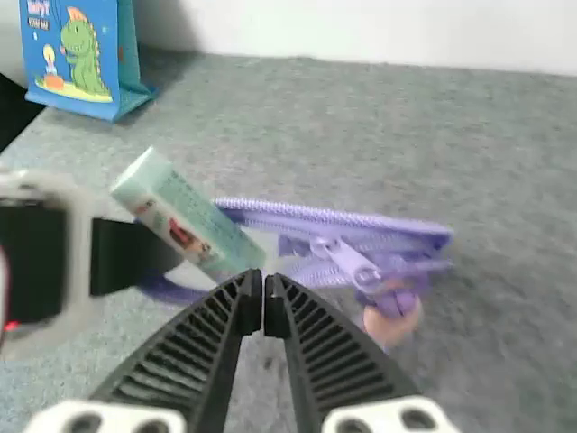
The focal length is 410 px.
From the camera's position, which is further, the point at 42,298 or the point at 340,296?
the point at 340,296

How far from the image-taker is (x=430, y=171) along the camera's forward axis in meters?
0.392

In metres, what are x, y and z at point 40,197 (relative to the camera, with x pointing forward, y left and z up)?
(0.110, 0.070, 0.005)

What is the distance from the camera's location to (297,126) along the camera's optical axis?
1.581 feet

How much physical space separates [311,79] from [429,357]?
37.5 cm

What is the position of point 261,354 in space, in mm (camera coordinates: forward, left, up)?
(325, 28, -109)

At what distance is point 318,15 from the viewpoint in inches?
18.59

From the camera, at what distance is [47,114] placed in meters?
0.665

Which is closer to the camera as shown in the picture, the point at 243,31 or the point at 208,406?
the point at 208,406

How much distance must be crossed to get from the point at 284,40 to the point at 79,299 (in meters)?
0.473

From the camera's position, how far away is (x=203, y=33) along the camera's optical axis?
1.853 ft

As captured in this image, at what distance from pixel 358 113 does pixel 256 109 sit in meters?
0.136

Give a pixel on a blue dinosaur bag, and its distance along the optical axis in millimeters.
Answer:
[81,54], 530 millimeters

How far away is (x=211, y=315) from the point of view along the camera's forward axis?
10.8 centimetres

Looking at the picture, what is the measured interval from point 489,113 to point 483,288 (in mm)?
199

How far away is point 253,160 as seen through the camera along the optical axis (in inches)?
18.41

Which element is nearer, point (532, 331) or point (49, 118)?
point (532, 331)

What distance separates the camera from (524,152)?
37.7 cm
